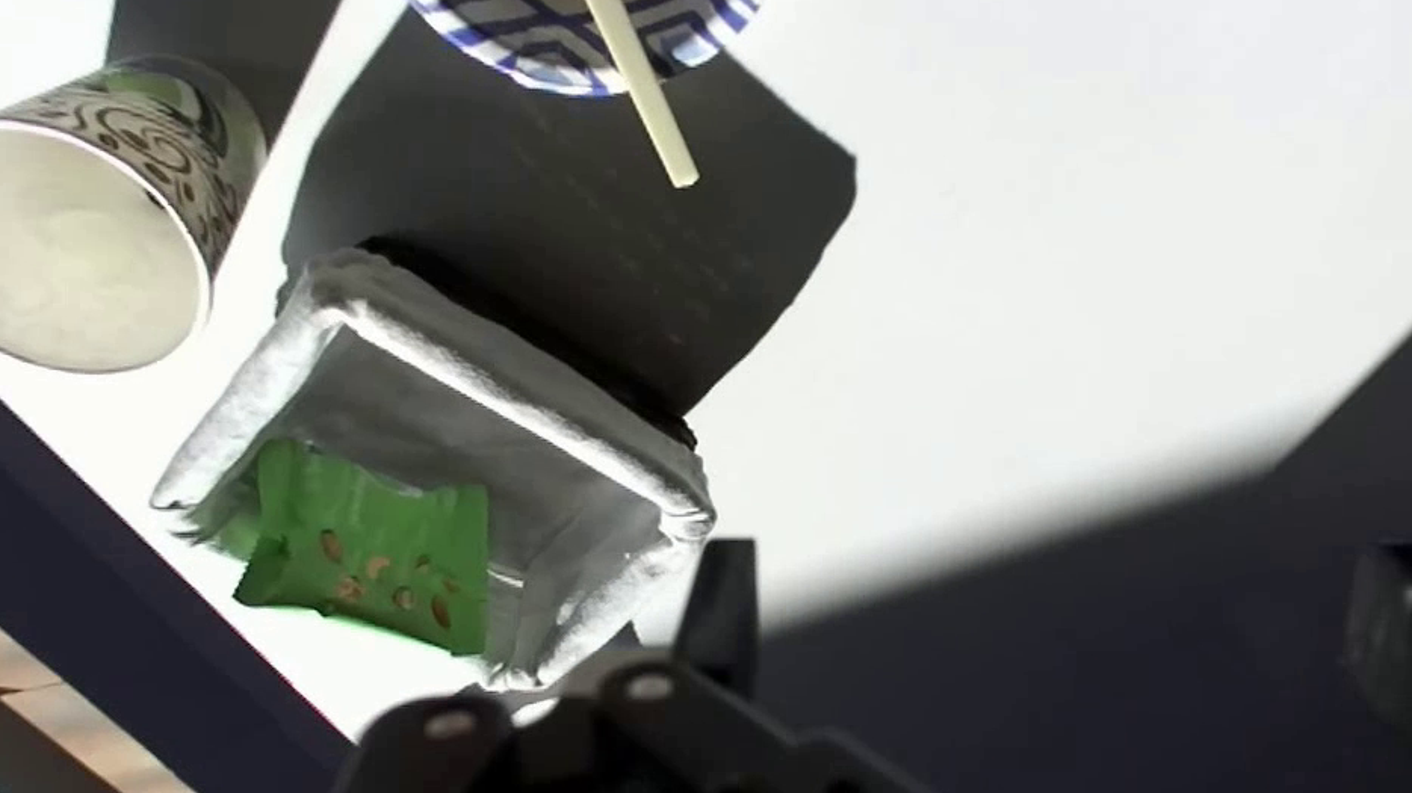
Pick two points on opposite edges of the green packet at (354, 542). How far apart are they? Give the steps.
True size ≈ 9.9 cm
Edge pixels: (257, 519), (489, 576)
Size in the image = √((489 - 257)² + (576 - 519)²) = 239 px
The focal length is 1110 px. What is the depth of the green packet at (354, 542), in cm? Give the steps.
Distance = focal length × true size / size in the image = 1110 × 9.9 / 239 = 46.0 cm
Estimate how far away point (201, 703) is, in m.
1.10
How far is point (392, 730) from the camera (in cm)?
10.7
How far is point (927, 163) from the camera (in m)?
0.47
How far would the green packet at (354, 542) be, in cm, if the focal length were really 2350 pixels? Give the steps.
Distance = focal length × true size / size in the image = 2350 × 9.9 / 239 = 97.3 cm
